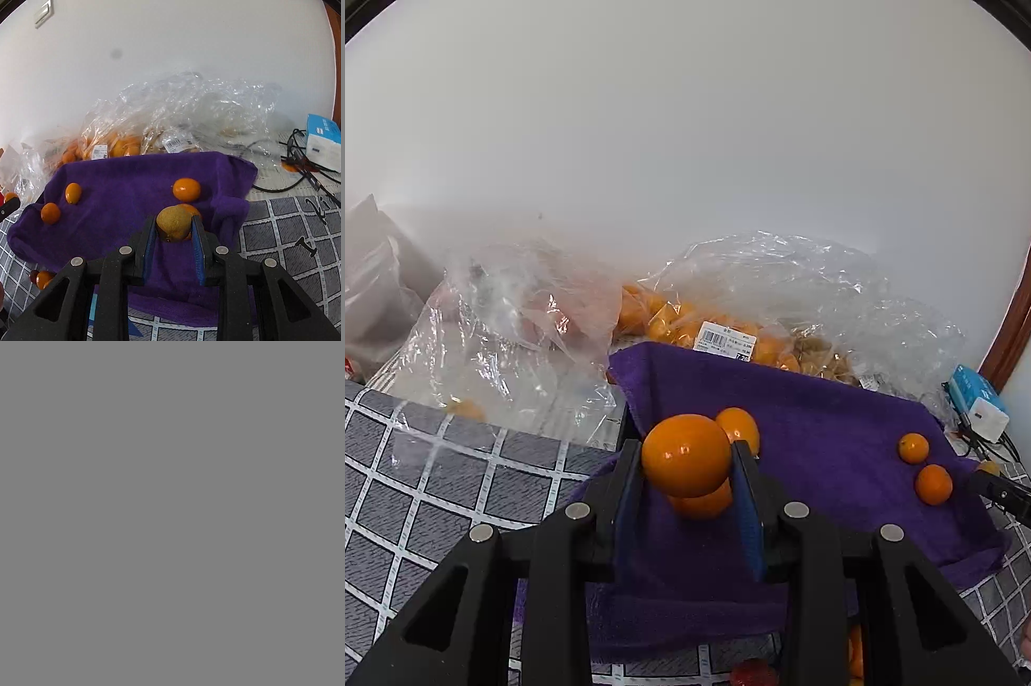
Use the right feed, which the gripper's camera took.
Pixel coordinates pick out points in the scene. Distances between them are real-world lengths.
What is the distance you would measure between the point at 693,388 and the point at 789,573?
205 mm

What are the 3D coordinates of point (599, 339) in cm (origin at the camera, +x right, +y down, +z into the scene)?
(-7.0, -0.3, 24.9)

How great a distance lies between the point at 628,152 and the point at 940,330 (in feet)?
1.51

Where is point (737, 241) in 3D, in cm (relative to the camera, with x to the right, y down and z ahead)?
(5.2, -10.7, 32.7)

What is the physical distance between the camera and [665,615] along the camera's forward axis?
0.305 ft

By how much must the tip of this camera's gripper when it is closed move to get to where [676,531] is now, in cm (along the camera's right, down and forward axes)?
(-0.5, 6.2, 3.3)

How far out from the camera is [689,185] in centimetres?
35.3

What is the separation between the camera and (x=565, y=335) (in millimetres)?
240

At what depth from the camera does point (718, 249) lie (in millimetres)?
333

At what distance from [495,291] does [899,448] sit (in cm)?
40.0

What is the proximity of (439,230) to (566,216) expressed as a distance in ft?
0.68

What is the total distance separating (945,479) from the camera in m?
0.20

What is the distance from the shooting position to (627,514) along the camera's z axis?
79 millimetres

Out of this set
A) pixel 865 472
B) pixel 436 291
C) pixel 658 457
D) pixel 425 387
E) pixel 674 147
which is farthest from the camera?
pixel 674 147

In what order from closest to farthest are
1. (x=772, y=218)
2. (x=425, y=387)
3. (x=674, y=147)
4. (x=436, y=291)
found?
1. (x=425, y=387)
2. (x=436, y=291)
3. (x=674, y=147)
4. (x=772, y=218)

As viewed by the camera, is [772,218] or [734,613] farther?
[772,218]

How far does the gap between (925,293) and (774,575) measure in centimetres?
53.2

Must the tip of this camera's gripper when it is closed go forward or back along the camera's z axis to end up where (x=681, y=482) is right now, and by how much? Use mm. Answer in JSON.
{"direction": "back", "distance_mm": 31}

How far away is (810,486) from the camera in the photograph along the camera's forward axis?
21.2 centimetres

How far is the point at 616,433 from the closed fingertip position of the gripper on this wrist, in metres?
0.07

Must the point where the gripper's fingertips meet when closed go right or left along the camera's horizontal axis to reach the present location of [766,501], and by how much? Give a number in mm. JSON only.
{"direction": "right", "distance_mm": 23}

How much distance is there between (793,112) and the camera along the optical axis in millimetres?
308

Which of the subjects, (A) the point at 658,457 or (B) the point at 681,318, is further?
(B) the point at 681,318

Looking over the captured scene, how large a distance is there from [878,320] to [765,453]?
10.12 inches

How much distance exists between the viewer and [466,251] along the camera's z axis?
0.24 meters

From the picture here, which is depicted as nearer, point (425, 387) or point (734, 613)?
point (734, 613)

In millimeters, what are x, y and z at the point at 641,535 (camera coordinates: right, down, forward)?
(-25, 103, 151)
